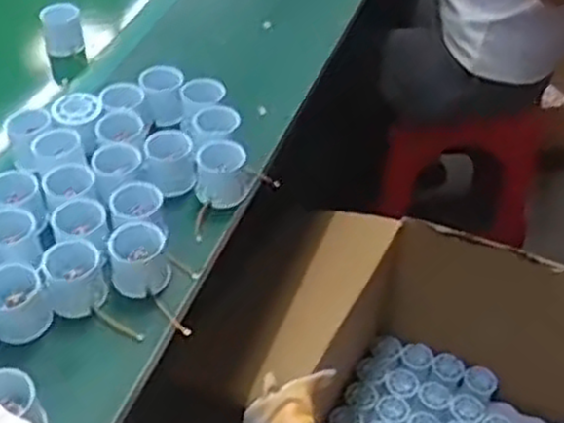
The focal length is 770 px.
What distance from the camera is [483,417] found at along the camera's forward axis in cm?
136.5

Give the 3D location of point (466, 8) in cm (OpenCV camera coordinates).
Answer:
(34.1, -37.7, 144.7)

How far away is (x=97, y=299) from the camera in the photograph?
0.721m

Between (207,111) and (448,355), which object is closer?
(207,111)

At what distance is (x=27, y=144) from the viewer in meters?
0.843

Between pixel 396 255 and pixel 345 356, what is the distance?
0.272 m

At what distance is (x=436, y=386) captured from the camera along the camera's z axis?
1407 mm

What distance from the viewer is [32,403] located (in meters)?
0.625

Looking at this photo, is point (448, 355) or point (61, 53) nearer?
point (61, 53)

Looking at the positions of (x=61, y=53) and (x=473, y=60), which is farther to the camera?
(x=473, y=60)

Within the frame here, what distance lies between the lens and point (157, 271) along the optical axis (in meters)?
0.743

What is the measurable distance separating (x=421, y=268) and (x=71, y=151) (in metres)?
0.703

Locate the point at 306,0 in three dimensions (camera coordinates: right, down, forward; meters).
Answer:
(0.042, -0.362, 1.327)

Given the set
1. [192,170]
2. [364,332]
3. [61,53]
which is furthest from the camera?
[364,332]

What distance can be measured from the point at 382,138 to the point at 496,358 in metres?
0.541

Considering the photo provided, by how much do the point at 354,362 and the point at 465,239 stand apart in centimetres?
39.3

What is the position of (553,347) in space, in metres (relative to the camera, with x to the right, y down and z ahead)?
(0.454, 0.227, 1.311)

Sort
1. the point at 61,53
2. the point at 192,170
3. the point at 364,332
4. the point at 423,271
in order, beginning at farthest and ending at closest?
the point at 364,332, the point at 423,271, the point at 61,53, the point at 192,170

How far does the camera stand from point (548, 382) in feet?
4.495

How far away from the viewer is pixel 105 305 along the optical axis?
2.368 feet

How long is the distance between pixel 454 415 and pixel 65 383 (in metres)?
0.888

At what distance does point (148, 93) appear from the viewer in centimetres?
92.8

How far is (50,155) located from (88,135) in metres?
0.051
